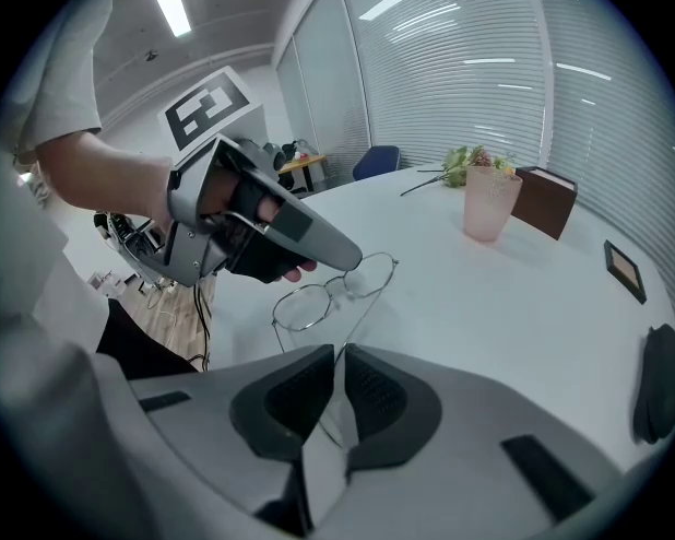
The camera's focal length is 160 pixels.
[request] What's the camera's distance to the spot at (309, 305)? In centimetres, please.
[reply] 17.8
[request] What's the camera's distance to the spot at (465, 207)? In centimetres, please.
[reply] 20.1
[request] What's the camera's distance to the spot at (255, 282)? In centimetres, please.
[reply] 22.4
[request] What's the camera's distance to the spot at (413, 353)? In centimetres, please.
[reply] 12.0
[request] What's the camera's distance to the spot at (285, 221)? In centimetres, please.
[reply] 9.3
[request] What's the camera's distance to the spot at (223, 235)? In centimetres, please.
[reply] 11.3
